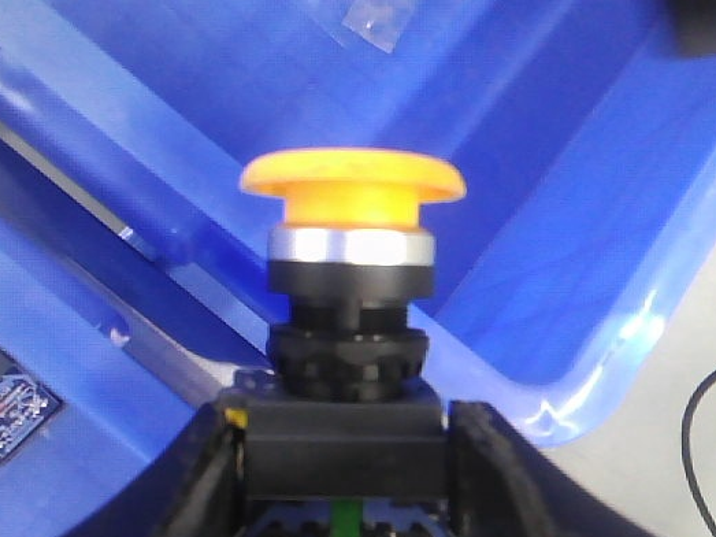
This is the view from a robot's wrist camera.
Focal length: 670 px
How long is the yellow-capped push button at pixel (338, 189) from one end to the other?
38mm

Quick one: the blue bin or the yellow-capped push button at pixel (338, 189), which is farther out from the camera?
the blue bin

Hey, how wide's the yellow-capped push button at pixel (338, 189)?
13mm

